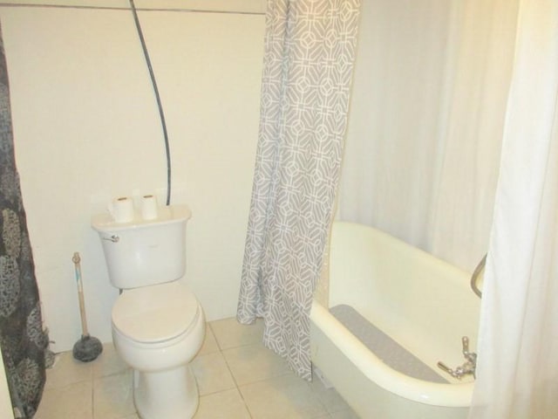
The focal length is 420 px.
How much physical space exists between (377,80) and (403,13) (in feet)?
1.20

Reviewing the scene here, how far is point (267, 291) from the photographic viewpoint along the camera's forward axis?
2057mm

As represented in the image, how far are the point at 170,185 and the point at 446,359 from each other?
1.62 metres

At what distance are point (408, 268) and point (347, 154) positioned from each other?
0.77 metres

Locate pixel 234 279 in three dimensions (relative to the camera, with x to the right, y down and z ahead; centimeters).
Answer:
(-28, 44, 261)

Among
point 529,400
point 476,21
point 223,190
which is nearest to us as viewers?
point 529,400

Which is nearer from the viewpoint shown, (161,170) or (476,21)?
(476,21)

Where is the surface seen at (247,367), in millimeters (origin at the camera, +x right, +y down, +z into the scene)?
(-169, 839, 2207)

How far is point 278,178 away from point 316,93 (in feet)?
1.51

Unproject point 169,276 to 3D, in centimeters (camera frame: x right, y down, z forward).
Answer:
(-57, 35, 216)

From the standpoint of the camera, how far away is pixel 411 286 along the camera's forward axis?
7.02 feet

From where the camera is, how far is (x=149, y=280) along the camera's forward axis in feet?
6.95

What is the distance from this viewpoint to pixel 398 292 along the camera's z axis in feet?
7.30

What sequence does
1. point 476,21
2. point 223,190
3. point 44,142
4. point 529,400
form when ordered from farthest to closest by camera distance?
point 223,190, point 44,142, point 476,21, point 529,400

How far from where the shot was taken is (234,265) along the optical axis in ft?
8.45

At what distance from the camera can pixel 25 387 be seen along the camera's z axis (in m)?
1.76

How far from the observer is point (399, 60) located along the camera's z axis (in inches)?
84.7

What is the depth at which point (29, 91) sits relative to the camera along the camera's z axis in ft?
6.23

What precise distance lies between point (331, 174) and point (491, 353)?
82cm

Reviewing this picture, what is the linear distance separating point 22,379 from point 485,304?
1780 mm

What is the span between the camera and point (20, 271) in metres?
1.73

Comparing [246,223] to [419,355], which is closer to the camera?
[419,355]

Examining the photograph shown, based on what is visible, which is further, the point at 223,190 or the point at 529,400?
the point at 223,190
